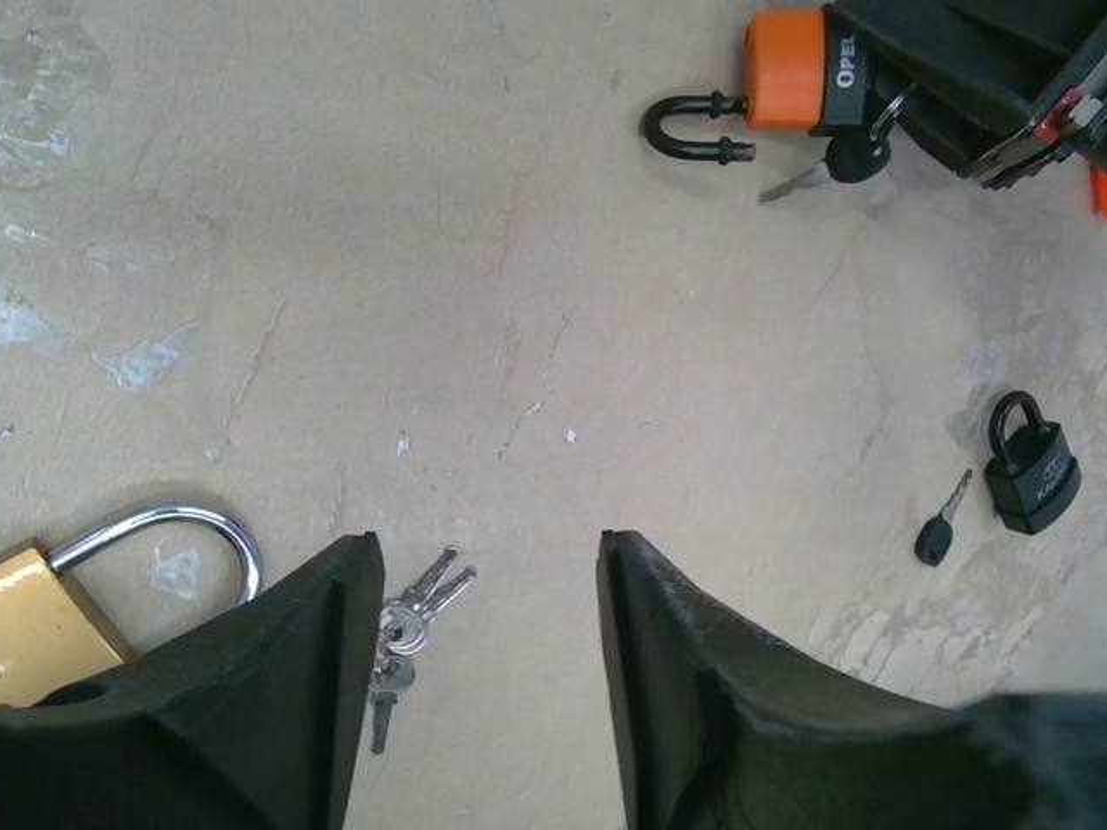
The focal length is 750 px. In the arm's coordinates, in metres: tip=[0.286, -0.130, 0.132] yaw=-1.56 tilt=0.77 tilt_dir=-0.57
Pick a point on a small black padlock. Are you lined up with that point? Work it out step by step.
Small black padlock: at (1031, 474)
Spot straight below the gripper: (336, 427)
Gap right in the image: about 0.402 m
Gap up in the image: about -0.064 m
Image right, in the arm's axes = (cos(yaw), sin(yaw)) = (cos(-1.56), sin(-1.56)) = (0.011, -1.000)
Image up, in the arm's axes = (-sin(yaw), cos(yaw)) = (1.000, 0.011)
Move = gap right * image right + gap up * image up = 0.402 * (0.011, -1.000) + (-0.064) * (1.000, 0.011) = (-0.060, -0.403) m
New position = tip + move = (0.286, -0.130) + (-0.060, -0.403) = (0.226, -0.533) m
Length of the move = sqrt((-0.060)^2 + (-0.403)^2) = 0.407 m
Lined up (within 0.02 m)? 0.407 >= 0.02, so no
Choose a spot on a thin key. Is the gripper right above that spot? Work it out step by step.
Thin key: at (803, 180)
Spot straight below the gripper: (336, 427)
Gap right in the image: about 0.211 m
Gap up in the image: about 0.093 m
Image right, in the arm's axes = (cos(yaw), sin(yaw)) = (cos(-1.56), sin(-1.56)) = (0.011, -1.000)
Image up, in the arm's axes = (-sin(yaw), cos(yaw)) = (1.000, 0.011)
Move = gap right * image right + gap up * image up = 0.211 * (0.011, -1.000) + 0.093 * (1.000, 0.011) = (0.095, -0.210) m
New position = tip + move = (0.286, -0.130) + (0.095, -0.210) = (0.381, -0.340) m
Length of the move = sqrt(0.095^2 + (-0.210)^2) = 0.230 m
Lined up (within 0.02 m)? 0.230 >= 0.02, so no
